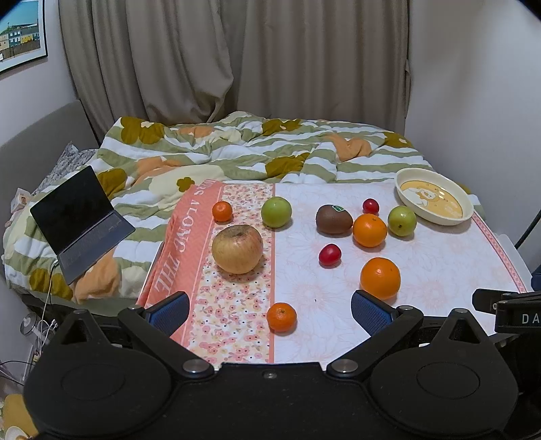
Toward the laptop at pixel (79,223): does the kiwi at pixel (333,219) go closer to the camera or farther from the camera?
farther

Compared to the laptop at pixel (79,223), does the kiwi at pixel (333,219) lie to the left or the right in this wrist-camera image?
right

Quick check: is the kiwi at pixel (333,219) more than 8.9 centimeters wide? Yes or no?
no

